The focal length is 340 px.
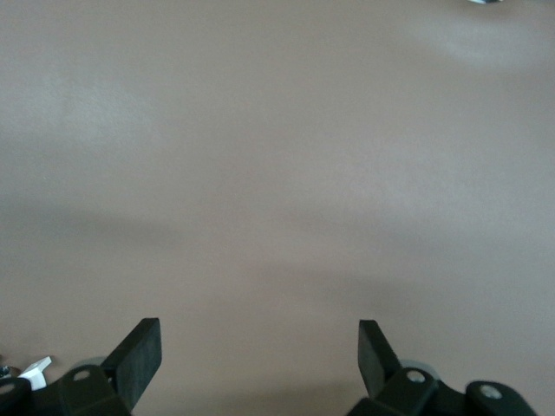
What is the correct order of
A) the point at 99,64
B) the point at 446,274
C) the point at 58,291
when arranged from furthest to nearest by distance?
the point at 446,274
the point at 58,291
the point at 99,64

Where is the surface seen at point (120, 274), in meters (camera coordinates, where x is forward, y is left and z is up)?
(0.389, 0.185, -0.073)

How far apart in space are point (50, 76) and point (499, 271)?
59.3 centimetres

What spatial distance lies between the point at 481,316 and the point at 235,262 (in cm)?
34.3

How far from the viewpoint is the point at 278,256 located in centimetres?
40.9

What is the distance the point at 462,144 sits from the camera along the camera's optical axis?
1.380 feet

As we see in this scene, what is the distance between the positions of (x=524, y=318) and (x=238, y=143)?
456mm

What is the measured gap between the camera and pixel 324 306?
42.5cm

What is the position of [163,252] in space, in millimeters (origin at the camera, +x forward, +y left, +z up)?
(392, 136, -48)

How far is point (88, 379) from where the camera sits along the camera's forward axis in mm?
102

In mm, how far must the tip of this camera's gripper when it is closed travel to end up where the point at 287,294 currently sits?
256

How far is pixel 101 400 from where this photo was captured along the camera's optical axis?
3.43 inches

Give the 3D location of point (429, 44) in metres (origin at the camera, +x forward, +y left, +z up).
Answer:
(0.400, -0.179, 0.201)

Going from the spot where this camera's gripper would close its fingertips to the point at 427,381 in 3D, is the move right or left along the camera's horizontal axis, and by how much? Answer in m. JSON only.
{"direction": "right", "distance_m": 0.055}

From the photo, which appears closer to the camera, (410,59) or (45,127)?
(45,127)

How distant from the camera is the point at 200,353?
0.413 metres

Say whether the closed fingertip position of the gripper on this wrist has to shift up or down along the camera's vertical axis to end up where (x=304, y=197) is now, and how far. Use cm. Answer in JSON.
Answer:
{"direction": "up", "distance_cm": 8.0}

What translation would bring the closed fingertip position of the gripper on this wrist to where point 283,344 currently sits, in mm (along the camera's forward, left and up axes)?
(260, -14, -106)

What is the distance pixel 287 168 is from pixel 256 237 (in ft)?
0.294

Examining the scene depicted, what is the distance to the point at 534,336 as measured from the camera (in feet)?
1.542

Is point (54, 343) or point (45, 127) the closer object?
point (45, 127)

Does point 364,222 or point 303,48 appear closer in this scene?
point 303,48

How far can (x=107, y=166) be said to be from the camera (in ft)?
1.222

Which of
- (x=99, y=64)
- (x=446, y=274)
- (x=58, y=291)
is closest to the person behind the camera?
(x=99, y=64)

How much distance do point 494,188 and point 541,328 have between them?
0.217m

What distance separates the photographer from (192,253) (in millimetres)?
396

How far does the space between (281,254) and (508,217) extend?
30.6 cm
